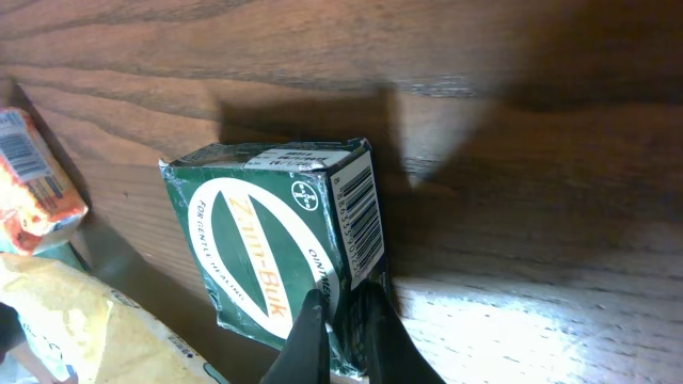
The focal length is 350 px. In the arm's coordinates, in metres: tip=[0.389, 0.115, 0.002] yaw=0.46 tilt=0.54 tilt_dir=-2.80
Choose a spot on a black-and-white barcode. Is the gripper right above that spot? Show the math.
Black-and-white barcode: at (354, 190)
Where the gripper would land: (363, 287)
Error right in the picture ~ 0.005 m (measured parallel to the ground, though from here the point appears left of the landing spot)
Error up in the picture ~ 0.038 m
Picture right, in the arm's axes = (cos(yaw), sin(yaw)) = (cos(0.46), sin(0.46)) = (0.896, 0.444)
Picture up, in the arm's axes = (-sin(yaw), cos(yaw)) = (-0.444, 0.896)
Move = error right * picture right + error up * picture up = 0.005 * (0.896, 0.444) + 0.038 * (-0.444, 0.896) = (-0.012, 0.036) m
New position = tip + move = (0.389, 0.115) + (-0.012, 0.036) = (0.377, 0.151) m
Distance to move = sqrt((-0.012)**2 + 0.036**2) = 0.038 m
Lined up (within 0.02 m)? 0.038 >= 0.02, so no
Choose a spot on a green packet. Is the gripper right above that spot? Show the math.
Green packet: at (275, 203)
Where the gripper would land: (363, 287)
Error right in the picture ~ -0.010 m
Error up in the picture ~ 0.035 m
Picture right, in the arm's axes = (cos(yaw), sin(yaw)) = (cos(0.46), sin(0.46)) = (0.896, 0.444)
Picture up, in the arm's axes = (-sin(yaw), cos(yaw)) = (-0.444, 0.896)
Move = error right * picture right + error up * picture up = -0.010 * (0.896, 0.444) + 0.035 * (-0.444, 0.896) = (-0.025, 0.027) m
New position = tip + move = (0.389, 0.115) + (-0.025, 0.027) = (0.364, 0.142) m
Distance to move = sqrt((-0.025)**2 + 0.027**2) = 0.037 m
Lined up (within 0.02 m)? 0.037 >= 0.02, so no
